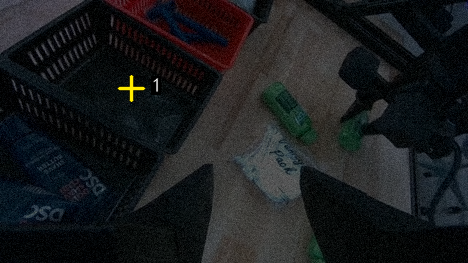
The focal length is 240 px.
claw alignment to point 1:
0.130 m left, 0.012 m up
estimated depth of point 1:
0.271 m
